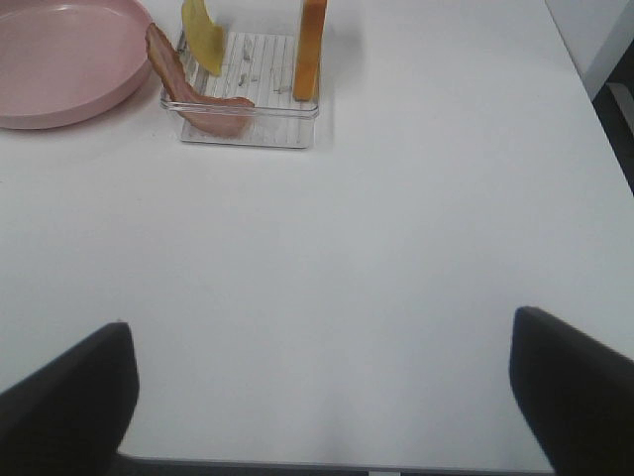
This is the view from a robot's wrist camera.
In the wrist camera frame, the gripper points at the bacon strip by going up.
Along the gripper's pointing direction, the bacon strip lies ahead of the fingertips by 33.2cm.
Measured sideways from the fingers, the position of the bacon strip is 11.9cm left.
